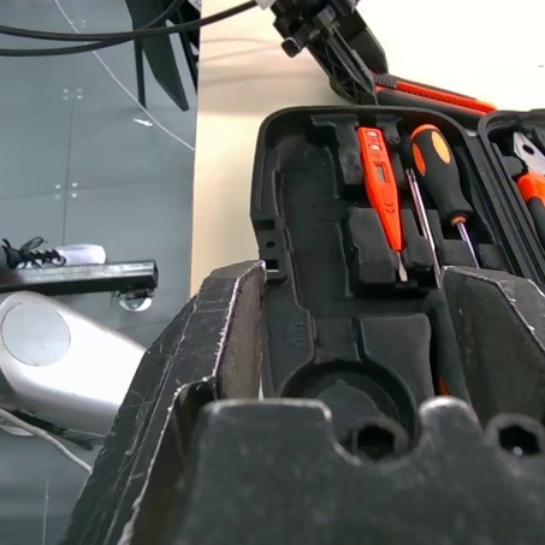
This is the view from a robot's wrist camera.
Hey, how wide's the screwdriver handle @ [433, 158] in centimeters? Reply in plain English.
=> Around 2.4 centimetres, I'd say.
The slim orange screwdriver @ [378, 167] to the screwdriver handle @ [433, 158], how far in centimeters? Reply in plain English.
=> My estimate is 3.7 centimetres.
